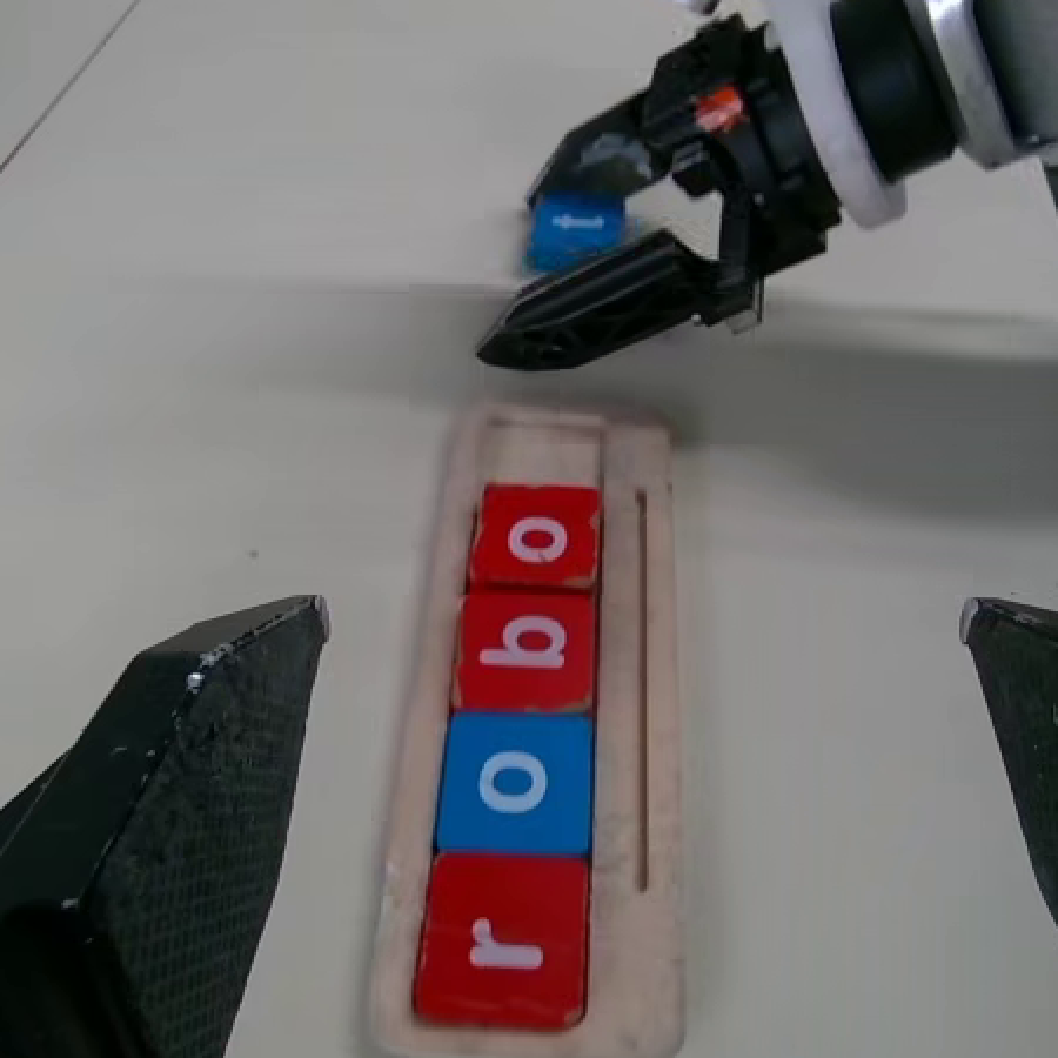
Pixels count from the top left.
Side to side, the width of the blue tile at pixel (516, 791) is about 3cm.
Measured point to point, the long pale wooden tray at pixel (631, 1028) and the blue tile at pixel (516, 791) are 5cm apart.
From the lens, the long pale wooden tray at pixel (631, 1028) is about 17cm away.
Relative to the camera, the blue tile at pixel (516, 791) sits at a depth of 19cm.
